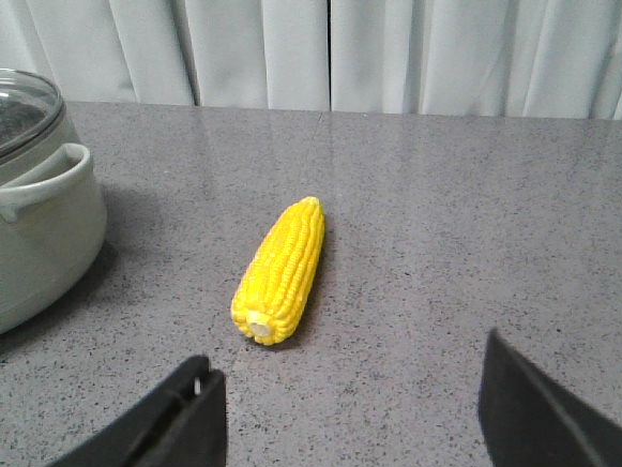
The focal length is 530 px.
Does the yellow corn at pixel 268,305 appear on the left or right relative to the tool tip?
Left.
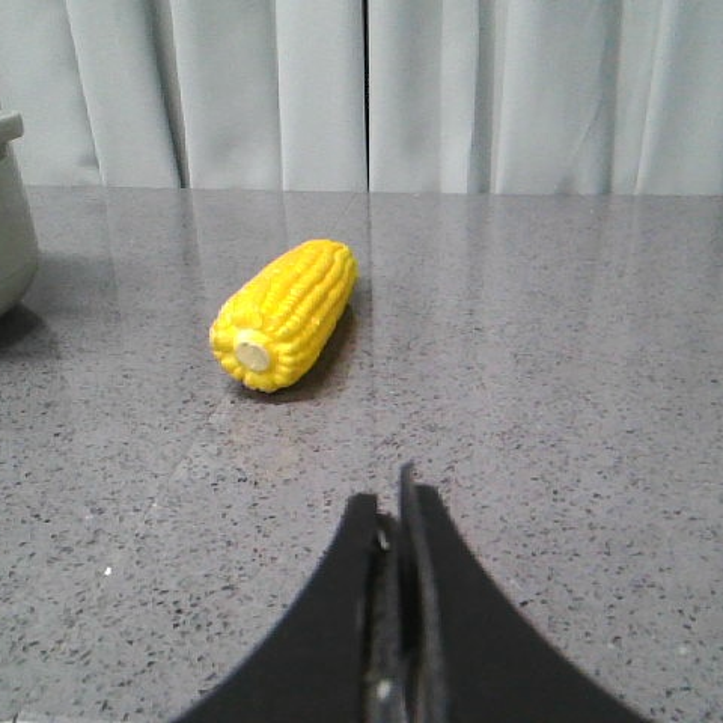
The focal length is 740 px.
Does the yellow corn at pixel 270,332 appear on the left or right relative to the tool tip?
Left.
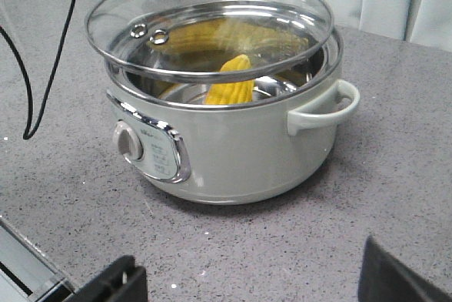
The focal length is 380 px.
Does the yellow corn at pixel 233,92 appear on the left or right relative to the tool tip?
Left.
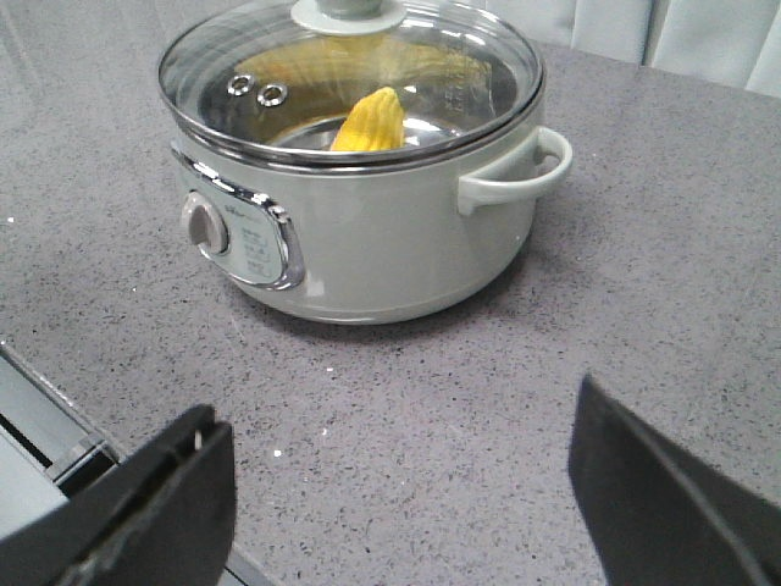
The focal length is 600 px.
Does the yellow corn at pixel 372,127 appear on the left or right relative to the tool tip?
Left.
